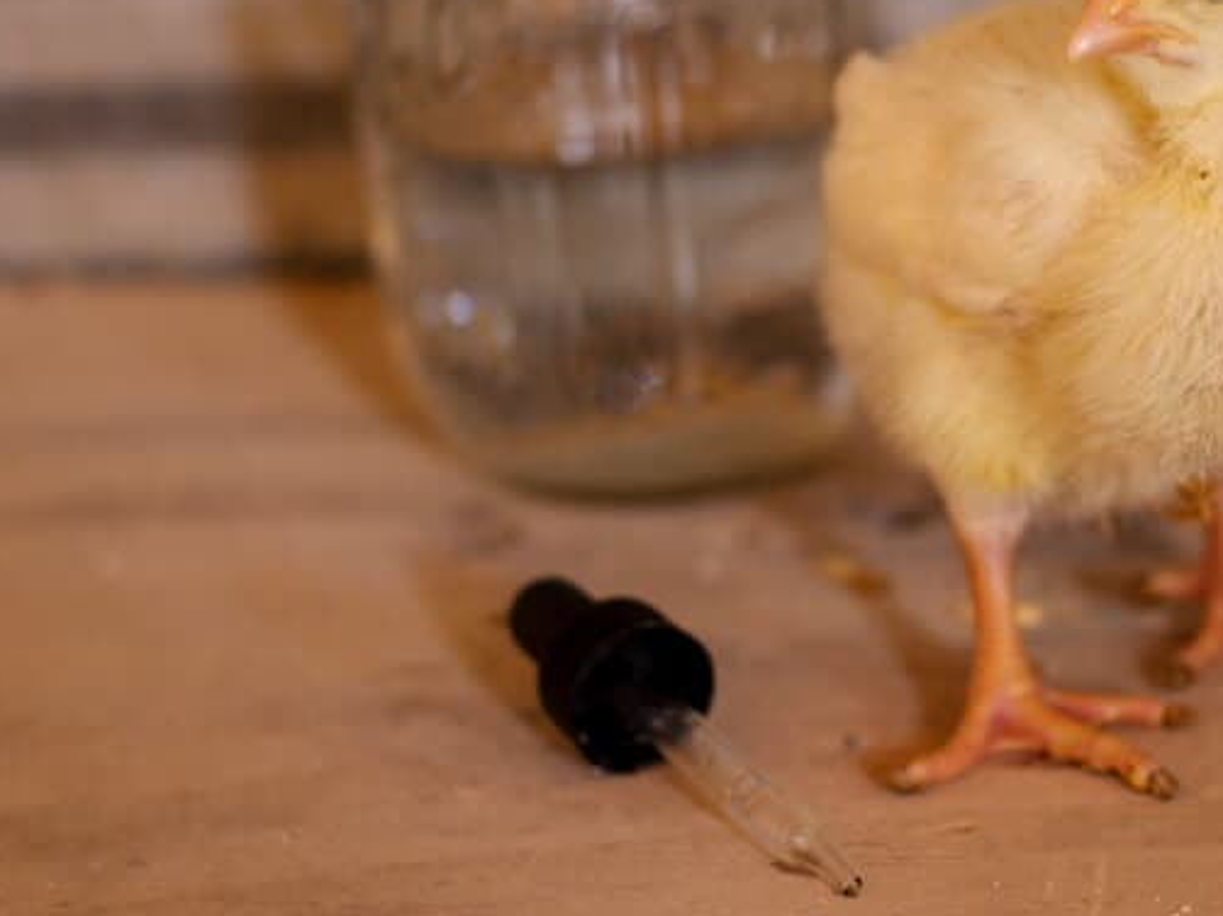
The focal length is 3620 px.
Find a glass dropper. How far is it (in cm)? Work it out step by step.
Location: (659, 715)
Edges: (520, 590), (856, 895)
Span in pixels = √((856 − 520)² + (895 − 590)²) = 454 px
Physical span ≈ 5.7 cm
Depth = focal length × physical span / span in pixels = 3620 × 5.7 / 454 = 45.4 cm
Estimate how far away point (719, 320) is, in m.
0.534
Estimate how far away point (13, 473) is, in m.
0.548
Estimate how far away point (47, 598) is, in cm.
50.9
